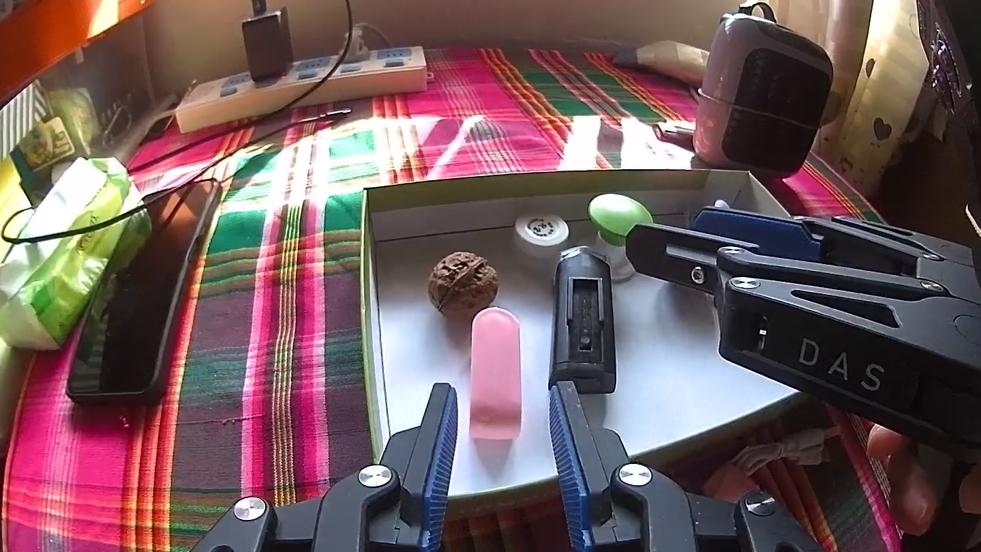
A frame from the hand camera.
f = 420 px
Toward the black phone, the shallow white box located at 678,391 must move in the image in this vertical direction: up.
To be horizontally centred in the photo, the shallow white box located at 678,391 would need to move left.
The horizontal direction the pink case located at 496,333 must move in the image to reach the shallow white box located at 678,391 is right.
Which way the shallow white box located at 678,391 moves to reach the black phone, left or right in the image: left.
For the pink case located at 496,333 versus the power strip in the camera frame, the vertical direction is down.
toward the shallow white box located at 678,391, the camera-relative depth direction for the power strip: closer
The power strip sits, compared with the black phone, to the right in the photo.
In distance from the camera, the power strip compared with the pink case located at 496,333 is farther.
